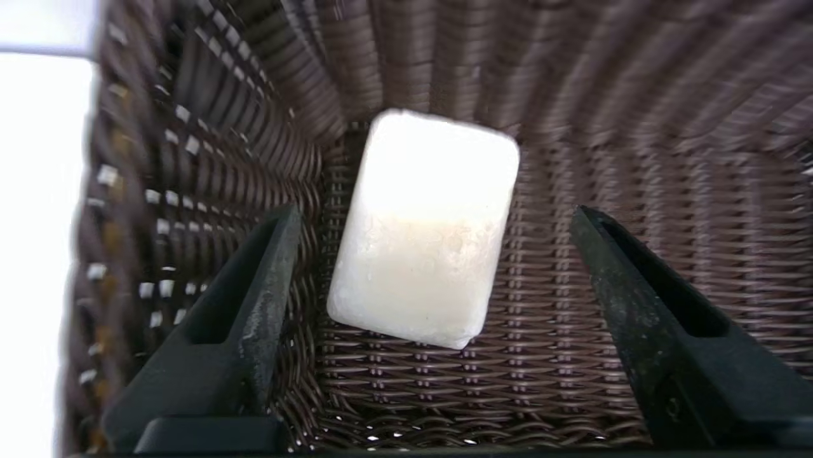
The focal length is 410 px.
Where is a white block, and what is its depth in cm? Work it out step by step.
Pixel: (422, 229)
Endpoints: (399, 337), (449, 120)
Size in the image = sqrt((449 - 399)**2 + (337 - 120)**2) = 223 px
True size ~ 8.6 cm
Distance = focal length * true size / size in the image = 410 * 8.6 / 223 = 15.8 cm
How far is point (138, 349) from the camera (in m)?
0.10
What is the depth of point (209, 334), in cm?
8.3
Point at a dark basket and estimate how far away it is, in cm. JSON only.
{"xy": [635, 126], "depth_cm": 18.1}
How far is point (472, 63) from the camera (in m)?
0.15
